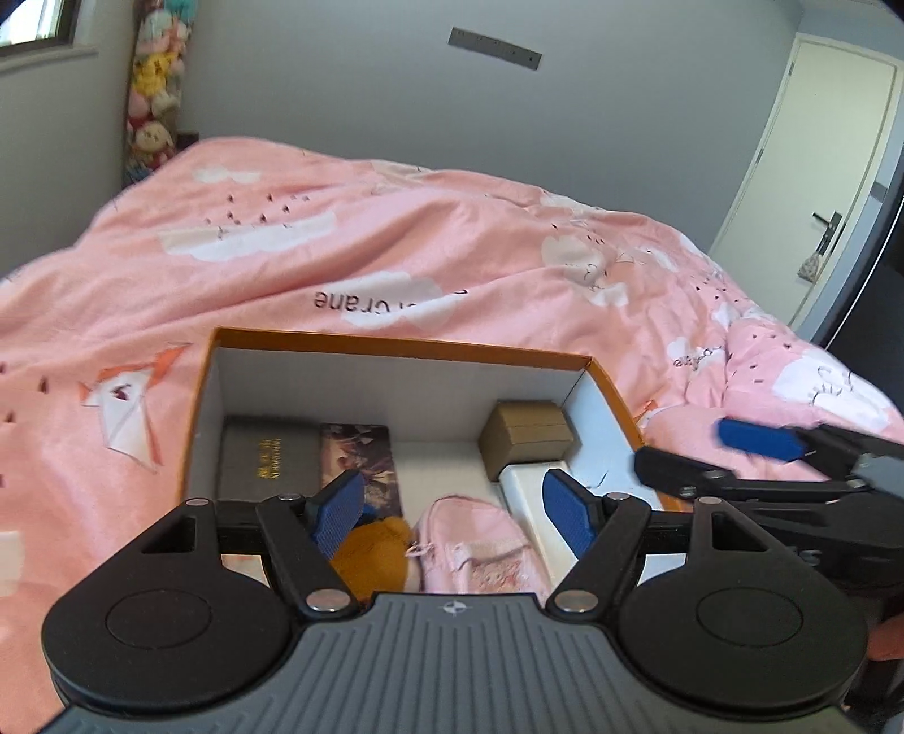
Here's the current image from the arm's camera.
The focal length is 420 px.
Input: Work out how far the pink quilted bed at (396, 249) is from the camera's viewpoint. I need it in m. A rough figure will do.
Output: approx. 0.50 m
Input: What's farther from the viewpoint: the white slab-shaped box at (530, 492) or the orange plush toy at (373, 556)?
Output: the white slab-shaped box
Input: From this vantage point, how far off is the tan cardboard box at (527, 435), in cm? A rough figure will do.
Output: approx. 33 cm
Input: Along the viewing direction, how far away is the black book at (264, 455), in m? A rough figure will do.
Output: approx. 0.27 m
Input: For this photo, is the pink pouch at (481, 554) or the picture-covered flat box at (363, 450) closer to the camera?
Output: the pink pouch
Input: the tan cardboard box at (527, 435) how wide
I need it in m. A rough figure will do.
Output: approx. 0.05 m
